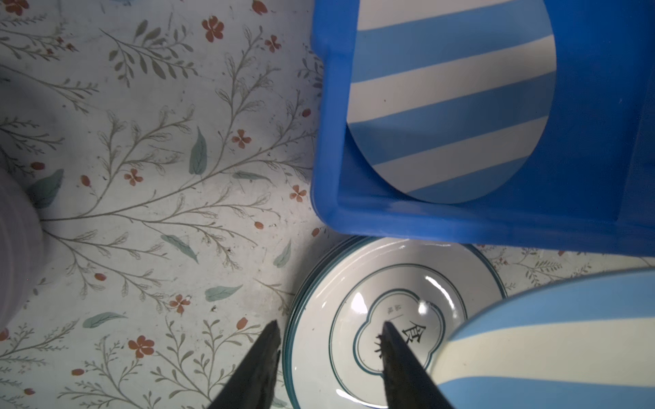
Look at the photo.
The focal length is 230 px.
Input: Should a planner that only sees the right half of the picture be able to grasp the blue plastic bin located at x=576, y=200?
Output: yes
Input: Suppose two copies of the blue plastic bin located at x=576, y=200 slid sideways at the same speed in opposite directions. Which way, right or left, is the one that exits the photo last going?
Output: left
